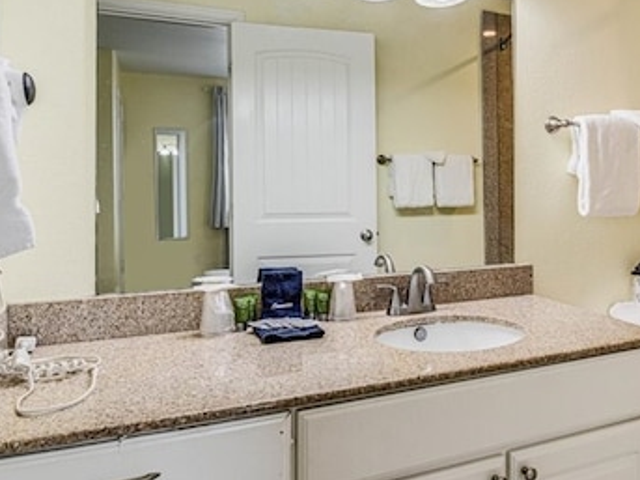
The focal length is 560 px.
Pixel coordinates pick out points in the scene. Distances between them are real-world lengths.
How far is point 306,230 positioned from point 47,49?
774 mm

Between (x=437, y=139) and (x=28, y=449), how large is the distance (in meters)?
1.30

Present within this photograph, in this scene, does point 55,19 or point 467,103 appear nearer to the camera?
point 55,19

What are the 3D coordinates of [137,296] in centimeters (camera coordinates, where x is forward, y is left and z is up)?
(149, 44, -13)

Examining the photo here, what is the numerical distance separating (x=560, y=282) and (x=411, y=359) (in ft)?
3.13

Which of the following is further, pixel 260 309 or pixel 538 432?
pixel 260 309

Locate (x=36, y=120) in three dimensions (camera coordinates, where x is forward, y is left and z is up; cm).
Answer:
(142, 65, 29)

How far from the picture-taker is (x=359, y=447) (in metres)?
1.07

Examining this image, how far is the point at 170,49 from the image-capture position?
1.50 m

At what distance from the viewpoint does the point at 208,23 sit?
152cm

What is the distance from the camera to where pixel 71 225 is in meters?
1.46

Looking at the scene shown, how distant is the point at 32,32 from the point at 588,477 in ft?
5.47

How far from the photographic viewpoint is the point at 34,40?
4.61 feet

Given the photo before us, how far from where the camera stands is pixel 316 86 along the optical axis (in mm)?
1615

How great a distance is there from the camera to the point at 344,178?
65.2 inches

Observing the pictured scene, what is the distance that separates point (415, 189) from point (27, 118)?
103cm

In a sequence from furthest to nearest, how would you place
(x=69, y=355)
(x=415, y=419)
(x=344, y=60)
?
(x=344, y=60) → (x=69, y=355) → (x=415, y=419)

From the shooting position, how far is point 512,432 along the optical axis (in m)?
1.18

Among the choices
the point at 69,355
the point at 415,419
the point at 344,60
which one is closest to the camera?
the point at 415,419

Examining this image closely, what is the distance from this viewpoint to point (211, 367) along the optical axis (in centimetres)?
121

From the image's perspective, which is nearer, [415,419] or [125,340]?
[415,419]

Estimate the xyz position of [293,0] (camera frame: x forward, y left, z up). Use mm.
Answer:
(1579, 69, 688)

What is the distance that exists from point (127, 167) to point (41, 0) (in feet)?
1.40
